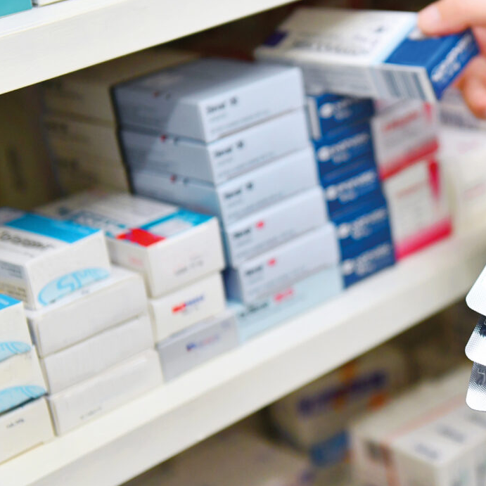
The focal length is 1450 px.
Query: What distance separates the red and white box located at 416,207 from the camera?
[A] 2318 millimetres
[B] 821 millimetres
[C] 1379 millimetres
Result: [B] 821 millimetres
Query: What distance separates the medicine box located at 367,53 from the camera?
[A] 1898 millimetres
[B] 731 millimetres
[C] 1178 millimetres
[D] 3059 millimetres
Result: [B] 731 millimetres
Query: What distance separates the stack of medicine boxes located at 237,176 from the camera?
[A] 1396 millimetres
[B] 196 millimetres
[C] 725 millimetres
[D] 377 millimetres
Result: [C] 725 millimetres
Query: What's the 3D distance the medicine box located at 367,53 to the stack of medicine boxes located at 237,176?
[A] 190 millimetres
[B] 90 millimetres
[C] 43 millimetres
[D] 20 millimetres
Result: [B] 90 millimetres
